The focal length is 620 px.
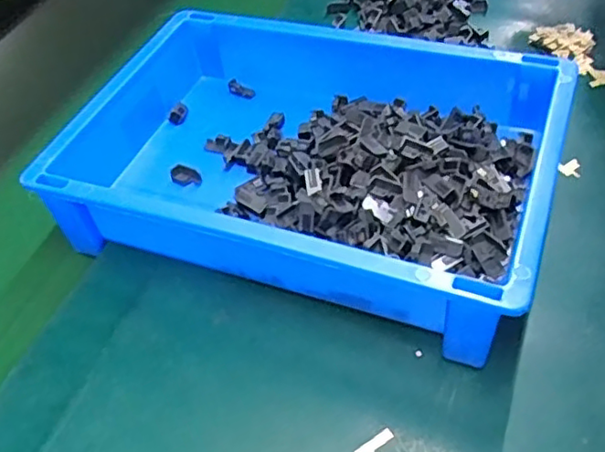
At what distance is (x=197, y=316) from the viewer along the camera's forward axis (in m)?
0.383

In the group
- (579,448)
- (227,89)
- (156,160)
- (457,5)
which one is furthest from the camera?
(457,5)

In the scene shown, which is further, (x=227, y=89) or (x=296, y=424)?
(x=227, y=89)

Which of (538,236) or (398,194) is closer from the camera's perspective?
(538,236)

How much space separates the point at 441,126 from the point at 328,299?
0.153m

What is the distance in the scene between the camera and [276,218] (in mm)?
406

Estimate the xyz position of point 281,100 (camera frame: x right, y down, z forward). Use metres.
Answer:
(-0.016, -0.100, 0.499)

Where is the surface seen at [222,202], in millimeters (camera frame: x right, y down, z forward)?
(-55, -16, 428)

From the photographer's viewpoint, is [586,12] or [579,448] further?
[586,12]

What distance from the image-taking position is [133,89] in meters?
0.465

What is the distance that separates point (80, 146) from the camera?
1.378 ft

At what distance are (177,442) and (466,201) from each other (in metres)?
0.219

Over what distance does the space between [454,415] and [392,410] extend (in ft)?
0.109

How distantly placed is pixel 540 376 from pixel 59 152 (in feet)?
1.057

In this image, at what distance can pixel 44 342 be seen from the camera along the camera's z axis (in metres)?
0.373

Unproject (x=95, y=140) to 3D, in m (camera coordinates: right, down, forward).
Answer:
(-0.143, -0.059, 0.433)

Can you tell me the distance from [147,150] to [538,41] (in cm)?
34.7

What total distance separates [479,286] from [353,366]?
9.1 centimetres

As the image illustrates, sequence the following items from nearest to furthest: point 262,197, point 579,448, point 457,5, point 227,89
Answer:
point 579,448 < point 262,197 < point 227,89 < point 457,5

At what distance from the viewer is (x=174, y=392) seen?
0.352 m

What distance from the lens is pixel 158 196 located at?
0.440m

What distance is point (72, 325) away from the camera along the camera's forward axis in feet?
1.248

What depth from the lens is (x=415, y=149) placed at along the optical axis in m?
0.404
